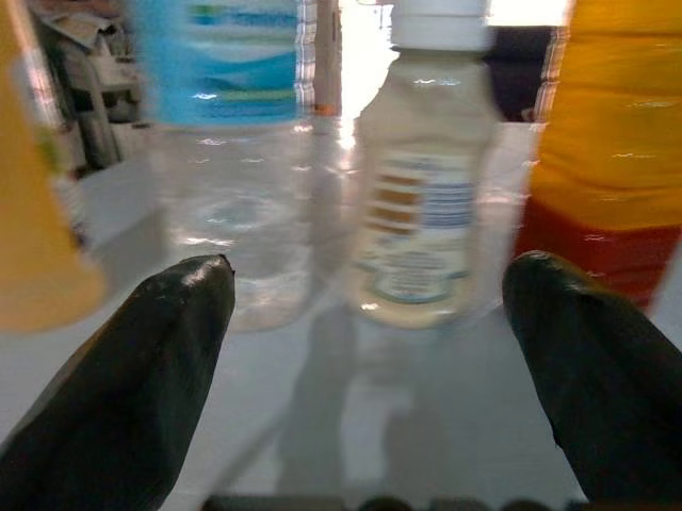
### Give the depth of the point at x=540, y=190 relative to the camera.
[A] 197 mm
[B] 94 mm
[A]

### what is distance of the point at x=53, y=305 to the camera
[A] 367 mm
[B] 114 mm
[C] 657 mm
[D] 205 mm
[D]

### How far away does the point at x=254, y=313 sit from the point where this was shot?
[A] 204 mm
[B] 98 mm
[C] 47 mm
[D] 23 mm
[A]

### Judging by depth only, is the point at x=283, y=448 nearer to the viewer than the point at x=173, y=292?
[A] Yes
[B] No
[B]

